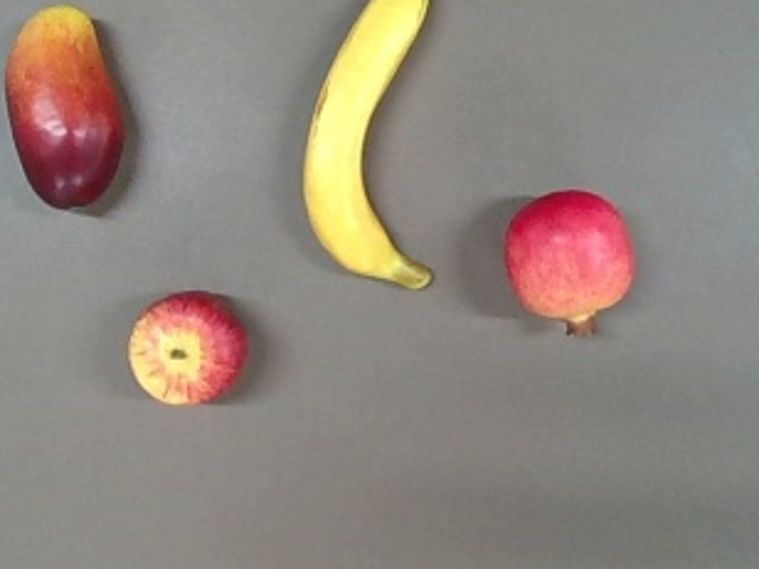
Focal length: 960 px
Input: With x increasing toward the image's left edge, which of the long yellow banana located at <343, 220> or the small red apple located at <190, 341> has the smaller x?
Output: the long yellow banana
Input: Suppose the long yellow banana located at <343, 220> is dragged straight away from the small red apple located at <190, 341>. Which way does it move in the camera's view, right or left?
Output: right
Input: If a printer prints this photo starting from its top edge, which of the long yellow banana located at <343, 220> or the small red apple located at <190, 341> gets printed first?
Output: the long yellow banana
